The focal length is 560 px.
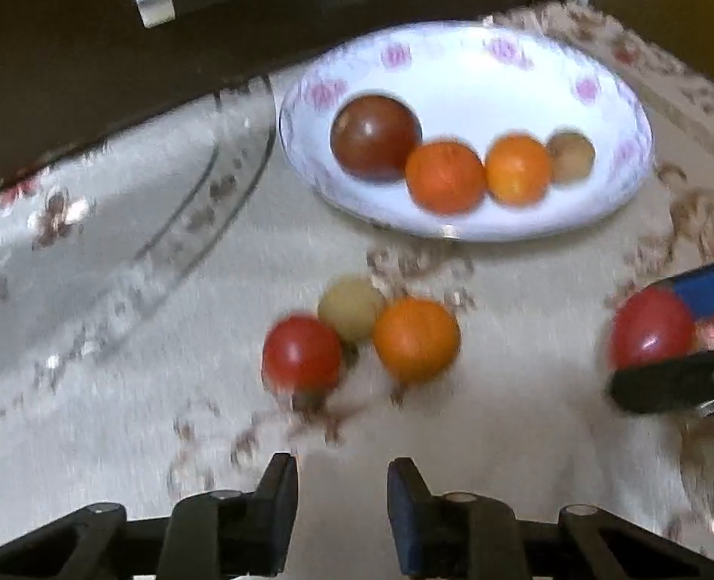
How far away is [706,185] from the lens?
25.4cm

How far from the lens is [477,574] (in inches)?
2.92

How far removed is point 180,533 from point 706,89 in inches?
15.57

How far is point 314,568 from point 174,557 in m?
0.096

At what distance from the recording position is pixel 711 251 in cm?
22.6

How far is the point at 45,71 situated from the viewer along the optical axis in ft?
0.846

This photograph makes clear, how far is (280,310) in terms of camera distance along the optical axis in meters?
0.226

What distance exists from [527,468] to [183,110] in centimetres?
26.8

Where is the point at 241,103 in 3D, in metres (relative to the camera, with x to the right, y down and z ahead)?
(-0.067, -0.110, 0.312)

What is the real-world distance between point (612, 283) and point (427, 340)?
9.3cm

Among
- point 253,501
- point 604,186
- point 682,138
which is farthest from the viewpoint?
point 682,138

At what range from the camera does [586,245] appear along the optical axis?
234mm

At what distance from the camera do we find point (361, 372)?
0.672 ft

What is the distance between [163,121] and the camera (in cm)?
30.7

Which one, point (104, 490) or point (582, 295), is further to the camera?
point (582, 295)

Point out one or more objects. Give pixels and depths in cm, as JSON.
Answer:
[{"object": "orange", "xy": [414, 338], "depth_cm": 18.8}, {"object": "yellow-green fruit", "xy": [351, 310], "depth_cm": 20.1}, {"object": "small red tomato", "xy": [301, 353], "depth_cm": 18.1}]

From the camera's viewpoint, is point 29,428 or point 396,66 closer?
point 29,428

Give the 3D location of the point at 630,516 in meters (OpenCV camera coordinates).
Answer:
(0.092, 0.073, 0.159)
